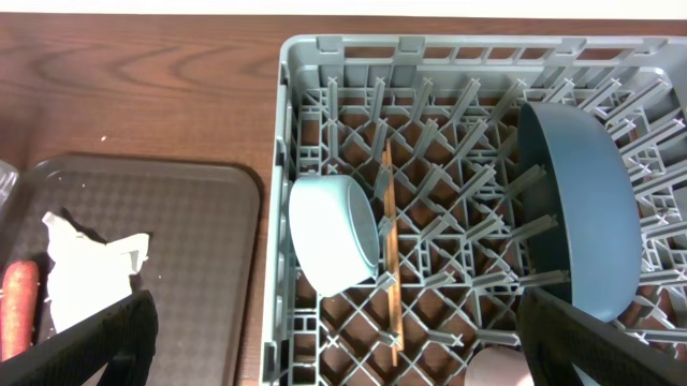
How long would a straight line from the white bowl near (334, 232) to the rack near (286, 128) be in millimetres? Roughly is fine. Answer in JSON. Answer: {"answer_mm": 136}
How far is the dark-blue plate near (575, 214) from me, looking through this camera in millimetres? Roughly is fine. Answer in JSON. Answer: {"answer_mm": 221}
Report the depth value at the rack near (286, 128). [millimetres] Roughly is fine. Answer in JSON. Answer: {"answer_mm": 369}
